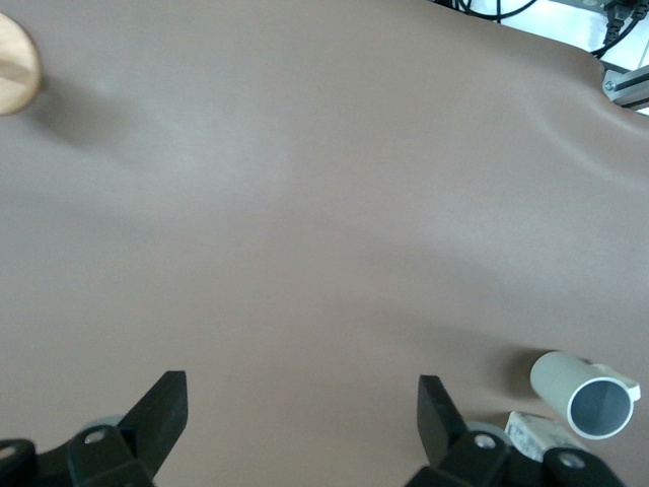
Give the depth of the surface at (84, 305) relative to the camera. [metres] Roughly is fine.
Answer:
around 0.56 metres
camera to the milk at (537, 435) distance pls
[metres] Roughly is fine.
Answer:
around 0.58 metres
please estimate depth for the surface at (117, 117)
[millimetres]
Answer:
around 528 millimetres
